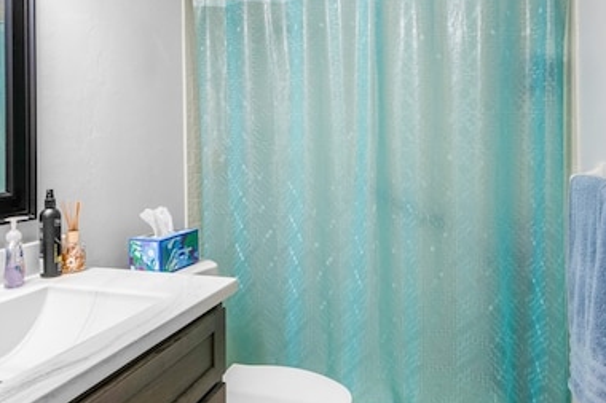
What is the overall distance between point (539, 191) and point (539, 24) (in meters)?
0.59

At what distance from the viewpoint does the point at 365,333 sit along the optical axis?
1881 mm

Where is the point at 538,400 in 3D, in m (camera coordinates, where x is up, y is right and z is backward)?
(-0.71, 0.85, -1.72)

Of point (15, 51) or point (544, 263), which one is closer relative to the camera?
point (15, 51)

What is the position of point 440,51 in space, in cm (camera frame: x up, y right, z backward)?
(56, 51, -169)

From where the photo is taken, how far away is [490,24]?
5.32ft

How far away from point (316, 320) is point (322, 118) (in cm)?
82

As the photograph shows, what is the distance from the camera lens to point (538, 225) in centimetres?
165

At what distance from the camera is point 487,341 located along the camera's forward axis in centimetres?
174

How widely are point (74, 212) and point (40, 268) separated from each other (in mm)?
198

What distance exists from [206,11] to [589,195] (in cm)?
163

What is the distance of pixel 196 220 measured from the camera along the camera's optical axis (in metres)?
2.09

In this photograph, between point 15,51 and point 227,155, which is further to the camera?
point 227,155

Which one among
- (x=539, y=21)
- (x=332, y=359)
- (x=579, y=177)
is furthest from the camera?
(x=332, y=359)

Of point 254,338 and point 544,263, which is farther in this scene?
point 254,338

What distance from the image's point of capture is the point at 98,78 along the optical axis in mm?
1558

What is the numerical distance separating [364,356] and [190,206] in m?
0.96

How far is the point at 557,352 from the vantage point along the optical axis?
1671 mm

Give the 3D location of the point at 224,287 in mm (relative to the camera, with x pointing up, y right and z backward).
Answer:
(-213, -197, -1203)

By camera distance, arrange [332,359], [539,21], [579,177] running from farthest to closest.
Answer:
[332,359], [539,21], [579,177]

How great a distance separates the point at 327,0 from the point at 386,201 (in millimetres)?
822

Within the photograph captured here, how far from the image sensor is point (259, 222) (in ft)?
6.51

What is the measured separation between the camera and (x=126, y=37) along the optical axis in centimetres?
168
